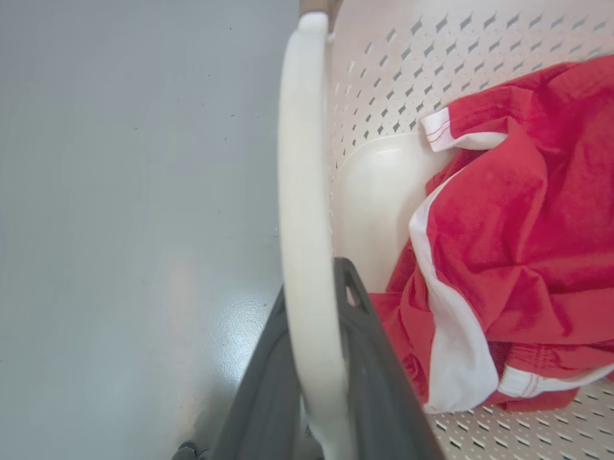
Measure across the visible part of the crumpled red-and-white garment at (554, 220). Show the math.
Real size ≈ 17.1 cm
Endpoints: (529, 74), (584, 385)
Size in the image = √((584 − 529)² + (385 − 74)²) = 316 px
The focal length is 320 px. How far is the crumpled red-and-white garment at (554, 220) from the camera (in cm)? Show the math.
Depth = focal length × real size ÷ size in the image = 320 × 17.1 ÷ 316 = 17.3 cm
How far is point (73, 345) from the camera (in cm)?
37.1
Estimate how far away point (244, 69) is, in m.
0.424
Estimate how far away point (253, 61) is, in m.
0.425
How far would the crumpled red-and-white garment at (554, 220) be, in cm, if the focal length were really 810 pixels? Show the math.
Depth = focal length × real size ÷ size in the image = 810 × 17.1 ÷ 316 = 43.8 cm
